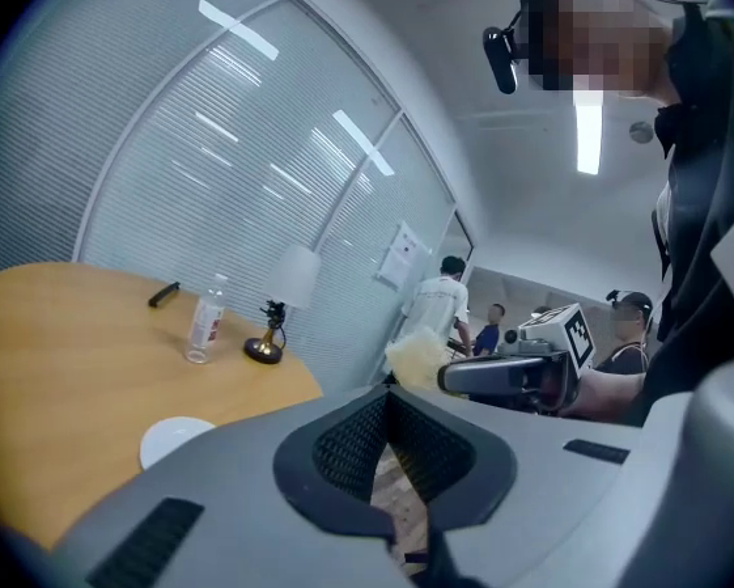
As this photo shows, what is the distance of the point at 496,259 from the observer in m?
2.348

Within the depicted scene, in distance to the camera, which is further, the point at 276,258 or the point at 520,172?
the point at 520,172

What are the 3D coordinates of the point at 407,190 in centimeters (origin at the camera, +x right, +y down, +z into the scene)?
(31.1, -82.0, 141.9)

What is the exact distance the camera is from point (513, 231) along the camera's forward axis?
227.5cm

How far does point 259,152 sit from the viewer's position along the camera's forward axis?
2.485ft

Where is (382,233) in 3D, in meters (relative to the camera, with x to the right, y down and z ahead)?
(0.111, -0.441, 1.393)

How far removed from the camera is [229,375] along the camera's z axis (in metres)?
0.440

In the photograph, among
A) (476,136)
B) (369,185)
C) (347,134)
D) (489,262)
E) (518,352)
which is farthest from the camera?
(489,262)

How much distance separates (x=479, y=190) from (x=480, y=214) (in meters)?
0.328

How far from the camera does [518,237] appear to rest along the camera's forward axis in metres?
2.206

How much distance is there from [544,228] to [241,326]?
333.0 centimetres

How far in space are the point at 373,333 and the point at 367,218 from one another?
3.056 ft

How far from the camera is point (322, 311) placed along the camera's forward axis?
1264 mm

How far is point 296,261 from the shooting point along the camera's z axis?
0.566 m

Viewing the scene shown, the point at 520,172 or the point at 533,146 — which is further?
the point at 520,172

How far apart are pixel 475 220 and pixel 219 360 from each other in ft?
9.276

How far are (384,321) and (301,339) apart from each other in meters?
0.743

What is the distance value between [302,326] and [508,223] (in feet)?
9.778

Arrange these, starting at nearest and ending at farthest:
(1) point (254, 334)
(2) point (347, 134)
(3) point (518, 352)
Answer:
(3) point (518, 352)
(1) point (254, 334)
(2) point (347, 134)

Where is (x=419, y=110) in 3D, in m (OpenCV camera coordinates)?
(0.395, -1.496, 1.207)

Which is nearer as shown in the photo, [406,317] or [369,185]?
[369,185]

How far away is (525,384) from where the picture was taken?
150 mm

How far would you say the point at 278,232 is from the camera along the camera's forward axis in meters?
0.950
